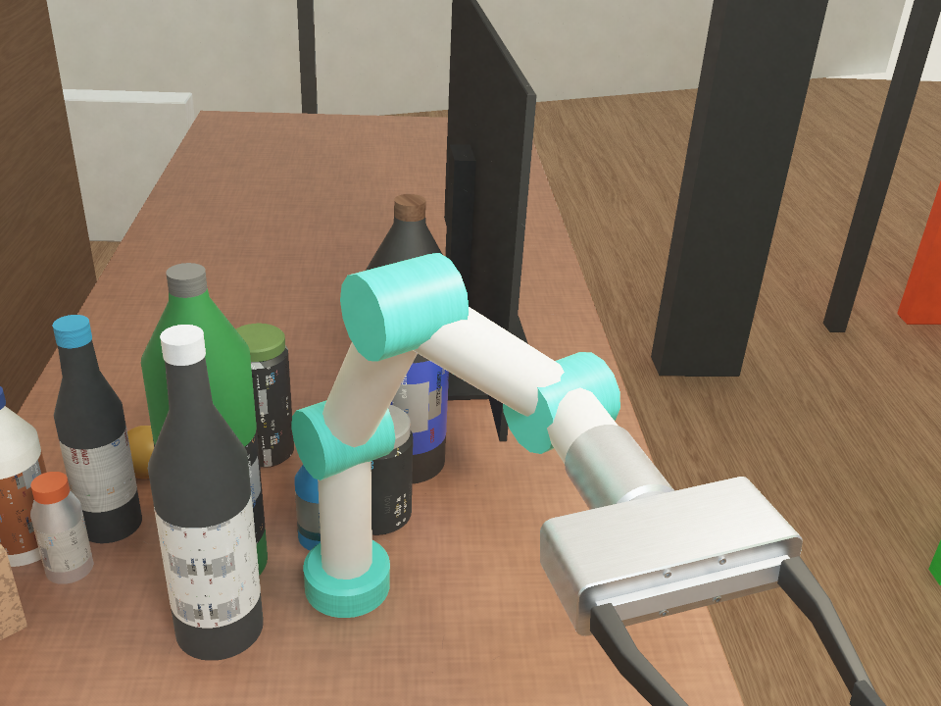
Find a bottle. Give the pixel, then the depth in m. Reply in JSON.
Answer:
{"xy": [94, 437], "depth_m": 0.848}

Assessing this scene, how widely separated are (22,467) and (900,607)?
1.595m

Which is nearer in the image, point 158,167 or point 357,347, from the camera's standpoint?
point 357,347

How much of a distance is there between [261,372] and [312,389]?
208mm

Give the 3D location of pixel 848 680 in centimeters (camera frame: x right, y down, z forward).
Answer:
(19.0, 16.5, 46.9)

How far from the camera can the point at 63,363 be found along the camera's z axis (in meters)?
0.823

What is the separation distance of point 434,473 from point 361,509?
0.736 ft

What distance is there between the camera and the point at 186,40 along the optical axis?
147.38 inches

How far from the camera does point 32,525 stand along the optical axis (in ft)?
2.754

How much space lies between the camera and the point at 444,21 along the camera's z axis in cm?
415.0

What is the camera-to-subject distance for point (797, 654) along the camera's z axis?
167.0 centimetres

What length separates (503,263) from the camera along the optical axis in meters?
0.914

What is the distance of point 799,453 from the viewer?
218.8 cm

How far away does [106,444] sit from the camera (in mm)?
858

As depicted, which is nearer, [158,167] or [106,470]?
[106,470]

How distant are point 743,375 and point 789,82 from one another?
778 millimetres

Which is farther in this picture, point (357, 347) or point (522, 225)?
point (522, 225)

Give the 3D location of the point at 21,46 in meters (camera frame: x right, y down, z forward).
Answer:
(-0.882, -0.601, 1.827)
